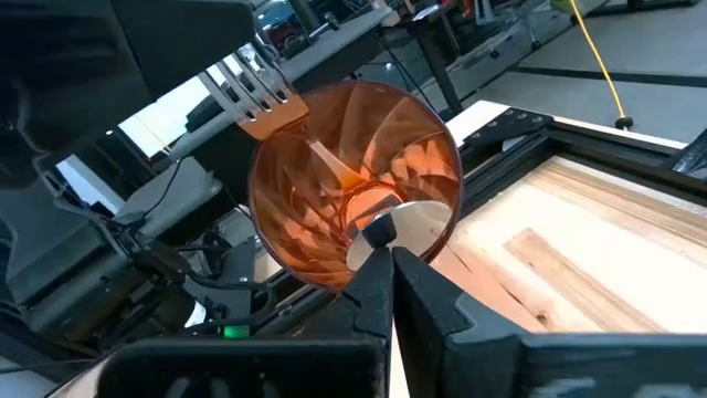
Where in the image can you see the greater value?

I'd need a view that shows the greater value, and this one doesn't.

Where in the image can you see the cup?

(352, 184)

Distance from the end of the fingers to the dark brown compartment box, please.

I don't see any dark brown compartment box in this image.

